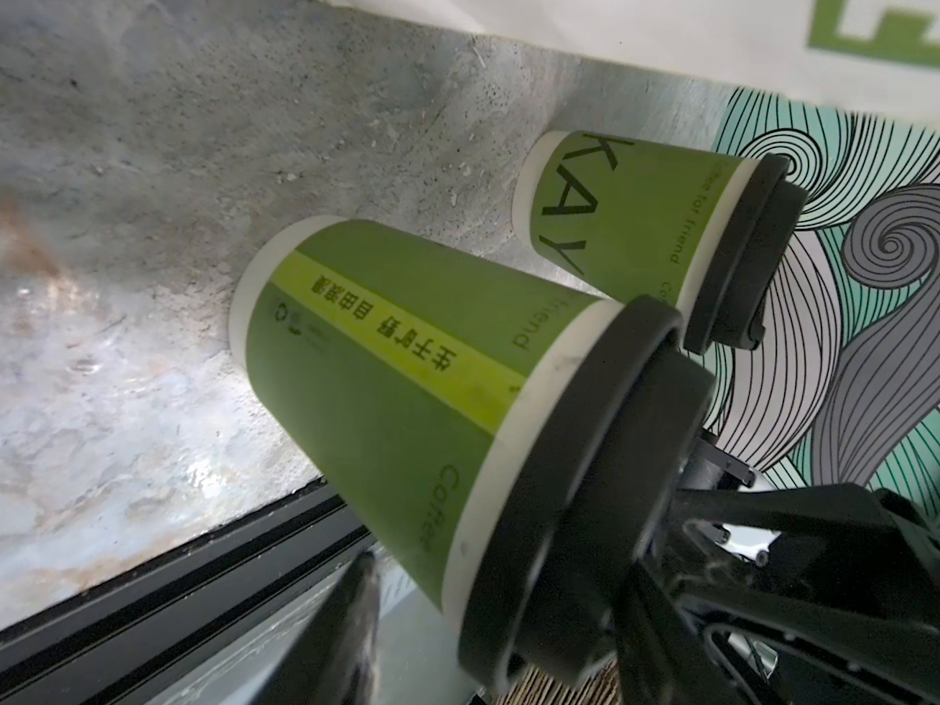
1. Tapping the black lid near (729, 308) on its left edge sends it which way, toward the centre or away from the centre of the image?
away from the centre
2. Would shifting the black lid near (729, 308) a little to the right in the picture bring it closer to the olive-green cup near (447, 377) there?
no
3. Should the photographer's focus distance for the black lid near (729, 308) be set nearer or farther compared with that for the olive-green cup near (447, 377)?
farther
